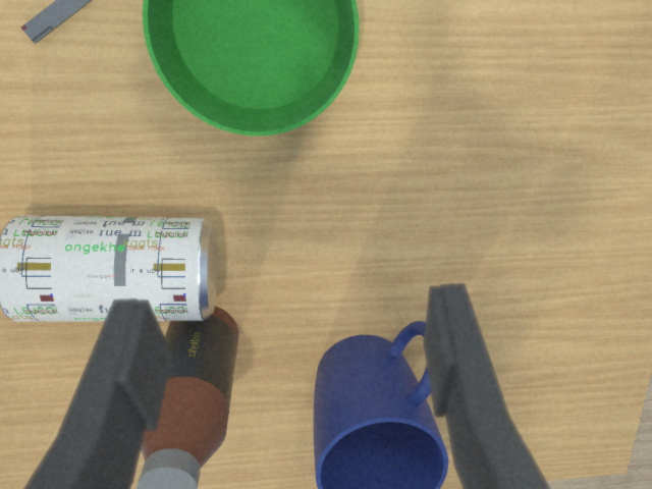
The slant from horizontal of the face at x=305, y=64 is 0°.
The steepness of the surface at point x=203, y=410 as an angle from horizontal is 66°.
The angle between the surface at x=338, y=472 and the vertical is 1°.
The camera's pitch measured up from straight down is 23°.
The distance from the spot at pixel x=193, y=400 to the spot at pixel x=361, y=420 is 10.0 cm.
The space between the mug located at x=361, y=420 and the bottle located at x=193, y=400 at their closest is 5.9 cm.
